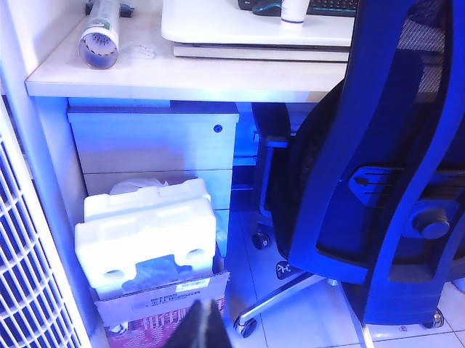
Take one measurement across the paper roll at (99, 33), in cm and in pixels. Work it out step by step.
Actual span: about 6.2 cm
Edges: (82, 33), (118, 34)
Apparent span = sqrt((118 - 82)^2 + (34 - 33)^2) = 36 px
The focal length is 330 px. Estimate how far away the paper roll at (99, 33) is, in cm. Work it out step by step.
Distance = focal length * actual span / apparent span = 330 * 6.2 / 36 = 56.8 cm
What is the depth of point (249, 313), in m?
1.08
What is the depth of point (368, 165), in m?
0.52
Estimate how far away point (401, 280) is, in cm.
62.2
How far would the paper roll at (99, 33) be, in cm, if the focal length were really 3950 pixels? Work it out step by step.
Distance = focal length * actual span / apparent span = 3950 * 6.2 / 36 = 680.3 cm
